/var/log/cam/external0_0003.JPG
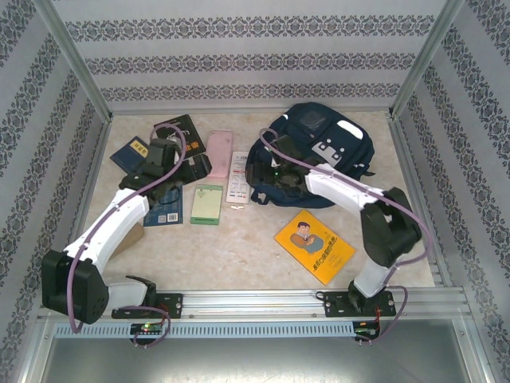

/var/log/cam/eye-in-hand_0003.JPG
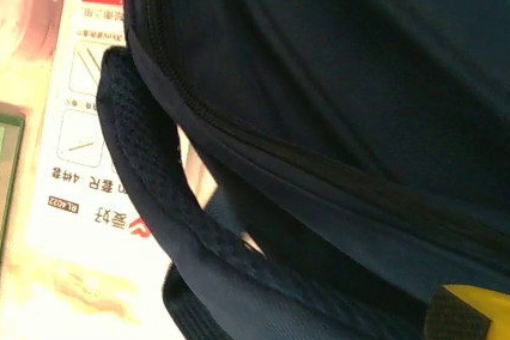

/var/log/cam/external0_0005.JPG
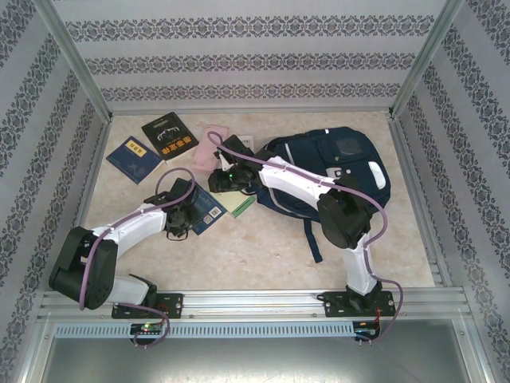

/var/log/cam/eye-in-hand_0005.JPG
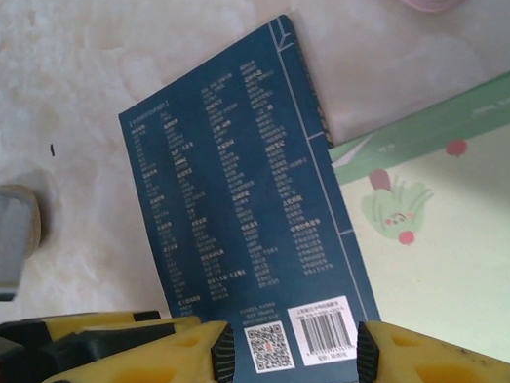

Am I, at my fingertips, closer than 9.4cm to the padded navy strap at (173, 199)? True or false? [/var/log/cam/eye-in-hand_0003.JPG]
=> true
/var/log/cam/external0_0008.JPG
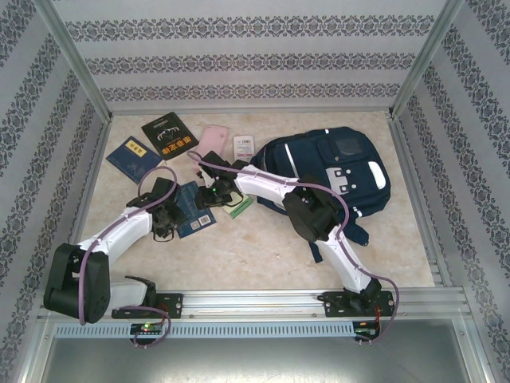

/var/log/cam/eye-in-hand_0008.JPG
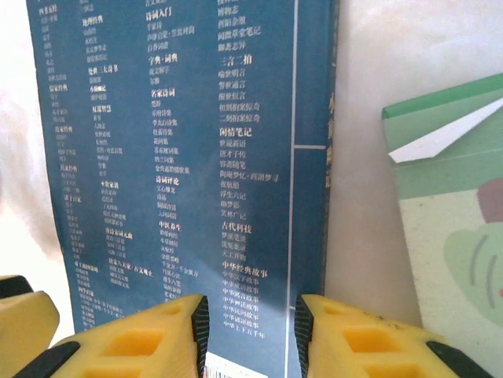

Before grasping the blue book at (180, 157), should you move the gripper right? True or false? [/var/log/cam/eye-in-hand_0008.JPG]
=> false
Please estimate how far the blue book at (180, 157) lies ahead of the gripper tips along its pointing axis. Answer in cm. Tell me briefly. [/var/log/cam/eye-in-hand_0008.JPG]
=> 3cm along the approach axis.
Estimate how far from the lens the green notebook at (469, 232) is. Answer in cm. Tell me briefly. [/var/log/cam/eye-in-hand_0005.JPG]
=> Roughly 16cm from the viewpoint.
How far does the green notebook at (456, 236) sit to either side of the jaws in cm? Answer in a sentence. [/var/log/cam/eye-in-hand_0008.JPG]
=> I'd say 5cm to the right.
